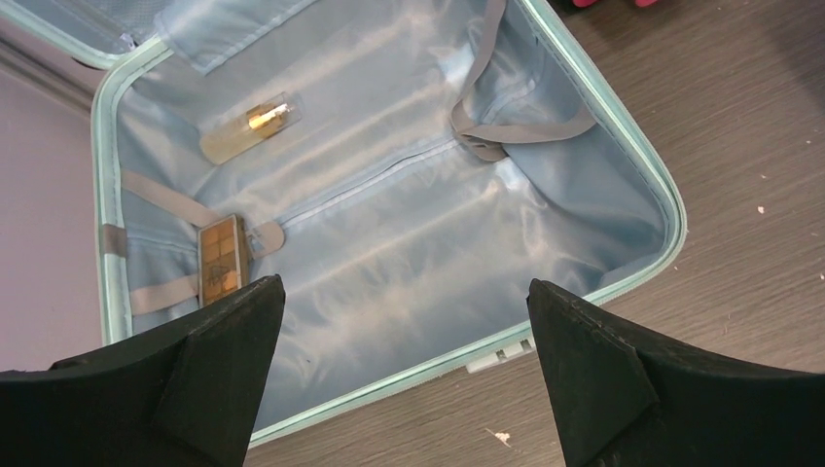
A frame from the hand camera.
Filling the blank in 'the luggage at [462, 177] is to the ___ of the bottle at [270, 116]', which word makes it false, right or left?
left
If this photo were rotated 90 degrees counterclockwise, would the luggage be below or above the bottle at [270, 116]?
above
